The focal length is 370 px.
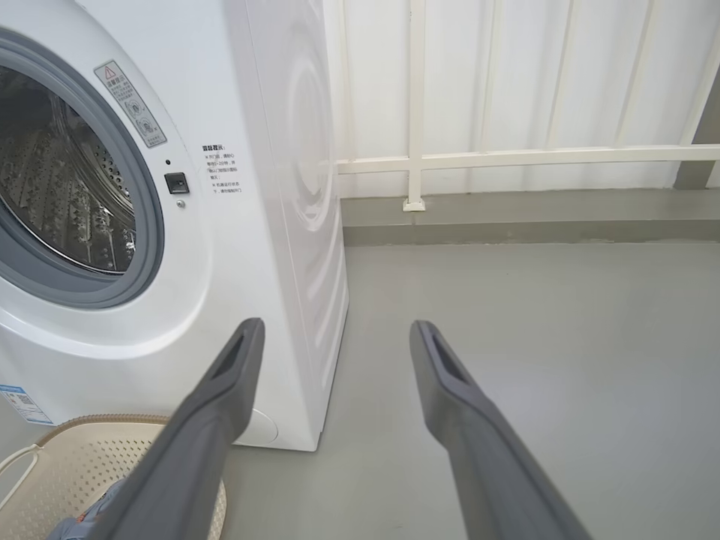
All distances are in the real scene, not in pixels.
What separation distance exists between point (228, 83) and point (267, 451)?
1.762 ft

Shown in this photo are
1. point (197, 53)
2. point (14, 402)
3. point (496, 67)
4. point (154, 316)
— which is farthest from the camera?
point (496, 67)

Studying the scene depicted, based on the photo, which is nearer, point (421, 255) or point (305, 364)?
point (305, 364)

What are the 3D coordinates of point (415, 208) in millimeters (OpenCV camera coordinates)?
(172, -195, 1204)

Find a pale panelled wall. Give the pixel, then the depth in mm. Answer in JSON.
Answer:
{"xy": [520, 75], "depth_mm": 1008}

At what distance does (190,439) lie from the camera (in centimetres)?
6.3

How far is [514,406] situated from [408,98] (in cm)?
81.8

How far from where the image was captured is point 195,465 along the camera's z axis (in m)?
0.060

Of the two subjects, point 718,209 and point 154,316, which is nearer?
point 154,316

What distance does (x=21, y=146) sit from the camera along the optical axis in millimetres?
497

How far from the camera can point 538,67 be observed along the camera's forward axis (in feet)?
3.258

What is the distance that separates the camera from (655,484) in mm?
520

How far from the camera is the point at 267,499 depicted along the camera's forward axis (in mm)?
523

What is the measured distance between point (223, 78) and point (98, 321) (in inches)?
15.34

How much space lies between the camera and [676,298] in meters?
0.863

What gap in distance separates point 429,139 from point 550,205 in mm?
418

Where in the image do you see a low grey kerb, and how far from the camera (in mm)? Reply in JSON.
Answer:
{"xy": [558, 218], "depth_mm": 1101}

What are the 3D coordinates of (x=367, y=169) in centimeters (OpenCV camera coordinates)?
(2.0, -29.9, 112.5)

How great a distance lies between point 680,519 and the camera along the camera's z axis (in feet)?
1.574
